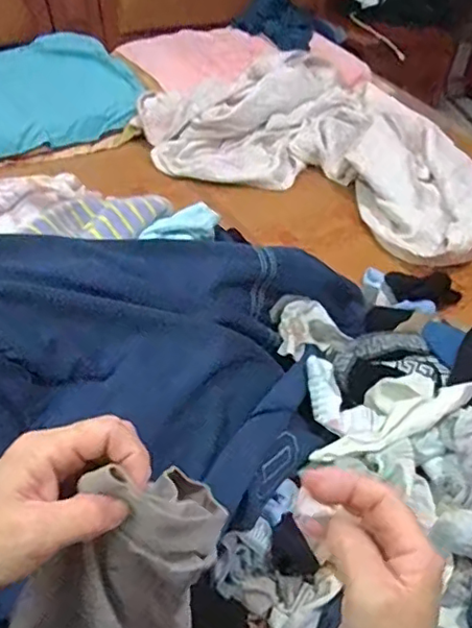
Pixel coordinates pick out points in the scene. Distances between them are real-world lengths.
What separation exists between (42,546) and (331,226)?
1153 millimetres

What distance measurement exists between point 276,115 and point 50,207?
798 mm

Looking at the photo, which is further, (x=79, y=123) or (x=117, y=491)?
(x=79, y=123)

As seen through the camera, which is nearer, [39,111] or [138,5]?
[39,111]

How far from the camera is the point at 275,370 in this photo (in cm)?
83.1

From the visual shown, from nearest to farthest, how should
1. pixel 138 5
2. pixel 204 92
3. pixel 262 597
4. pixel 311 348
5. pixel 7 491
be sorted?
pixel 7 491 → pixel 262 597 → pixel 311 348 → pixel 204 92 → pixel 138 5

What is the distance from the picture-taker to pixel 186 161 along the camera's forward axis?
4.734 ft

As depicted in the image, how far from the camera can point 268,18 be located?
6.007ft

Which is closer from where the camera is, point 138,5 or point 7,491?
point 7,491

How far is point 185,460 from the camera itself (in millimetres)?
675

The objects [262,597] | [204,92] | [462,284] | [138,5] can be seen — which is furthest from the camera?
[138,5]

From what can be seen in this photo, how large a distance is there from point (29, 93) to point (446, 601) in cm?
140.5

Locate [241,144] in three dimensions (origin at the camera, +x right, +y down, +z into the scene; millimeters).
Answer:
(14, -405, 1488)

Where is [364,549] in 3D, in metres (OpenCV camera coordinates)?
(0.074, 0.135, 0.336)

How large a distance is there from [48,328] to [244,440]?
272 millimetres

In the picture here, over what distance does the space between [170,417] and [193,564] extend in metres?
0.294

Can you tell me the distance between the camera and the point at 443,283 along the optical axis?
3.657 ft

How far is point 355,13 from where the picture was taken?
2169mm

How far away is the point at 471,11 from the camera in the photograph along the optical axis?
2314 mm

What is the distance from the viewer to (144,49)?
1.816 meters

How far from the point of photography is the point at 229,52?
1812 mm

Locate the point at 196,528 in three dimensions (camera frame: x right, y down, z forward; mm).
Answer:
(-25, 138, 377)

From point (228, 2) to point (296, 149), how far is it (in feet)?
2.641
